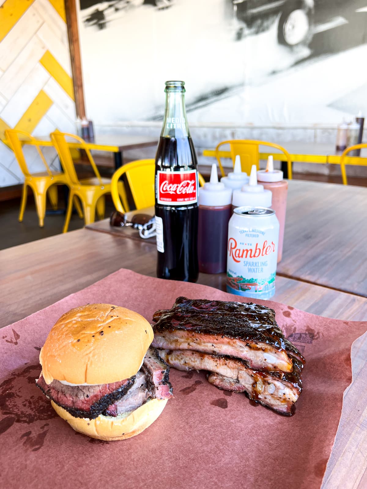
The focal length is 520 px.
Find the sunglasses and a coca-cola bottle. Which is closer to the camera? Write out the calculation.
Sunglasses: pixel (135, 222), depth ≈ 105.3 cm
Coca-cola bottle: pixel (176, 193), depth ≈ 72.7 cm
Comparison: 72.7 < 105.3
Answer: coca-cola bottle
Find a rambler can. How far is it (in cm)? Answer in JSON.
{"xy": [252, 251], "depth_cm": 69.3}
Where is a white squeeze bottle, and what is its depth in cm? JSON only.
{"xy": [213, 224], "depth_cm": 79.5}
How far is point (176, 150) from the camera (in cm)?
73.3
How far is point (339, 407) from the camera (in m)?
0.547
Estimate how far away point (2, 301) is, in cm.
75.4
